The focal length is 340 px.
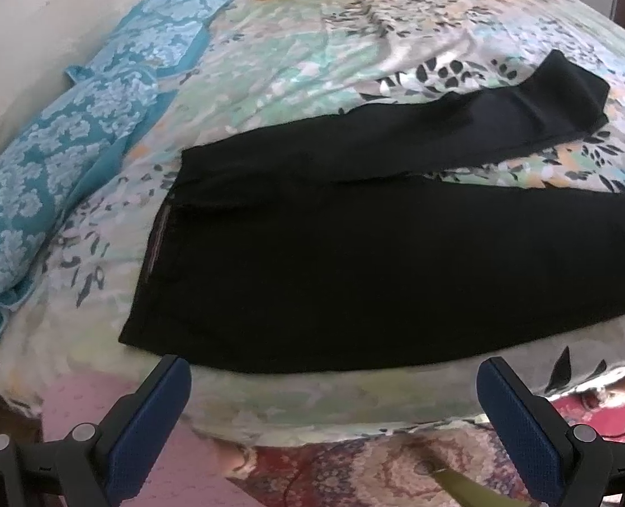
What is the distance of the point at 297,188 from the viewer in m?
0.412

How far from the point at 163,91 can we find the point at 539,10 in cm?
109.9

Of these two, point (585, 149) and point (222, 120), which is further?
point (222, 120)

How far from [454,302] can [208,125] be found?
518mm

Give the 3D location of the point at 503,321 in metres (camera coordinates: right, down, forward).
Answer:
(0.174, 0.062, 0.277)

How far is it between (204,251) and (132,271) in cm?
12.5

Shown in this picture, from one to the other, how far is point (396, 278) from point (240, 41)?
2.724 feet

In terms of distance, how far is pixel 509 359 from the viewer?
0.853 ft

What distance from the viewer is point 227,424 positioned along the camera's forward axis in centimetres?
29.9

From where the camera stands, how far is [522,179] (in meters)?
0.370

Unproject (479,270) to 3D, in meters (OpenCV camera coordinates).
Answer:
(0.163, 0.016, 0.310)

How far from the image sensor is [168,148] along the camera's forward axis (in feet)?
1.893

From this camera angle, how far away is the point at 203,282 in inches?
14.48

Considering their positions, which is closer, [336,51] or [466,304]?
[466,304]

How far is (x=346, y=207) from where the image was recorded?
38.6 centimetres

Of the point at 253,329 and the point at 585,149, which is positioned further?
the point at 585,149

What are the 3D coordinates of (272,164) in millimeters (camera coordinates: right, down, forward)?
(-53, -117, 442)

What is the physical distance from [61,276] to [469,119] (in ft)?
2.190

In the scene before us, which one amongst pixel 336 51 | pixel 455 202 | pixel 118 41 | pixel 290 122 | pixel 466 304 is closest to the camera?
pixel 466 304

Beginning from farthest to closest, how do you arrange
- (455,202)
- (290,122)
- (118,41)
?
1. (118,41)
2. (290,122)
3. (455,202)

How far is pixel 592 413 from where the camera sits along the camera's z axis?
0.507m

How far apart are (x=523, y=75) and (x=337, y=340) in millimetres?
597

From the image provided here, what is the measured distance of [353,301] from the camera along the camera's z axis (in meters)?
0.322
